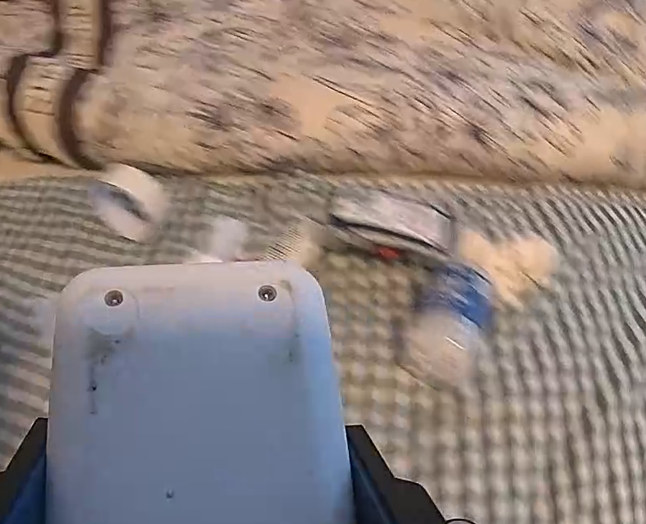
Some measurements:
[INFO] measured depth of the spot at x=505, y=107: 0.529 m
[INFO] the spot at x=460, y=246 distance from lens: 0.426 m
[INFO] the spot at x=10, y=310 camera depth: 0.402 m
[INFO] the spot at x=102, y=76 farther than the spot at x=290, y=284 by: 0.439 m
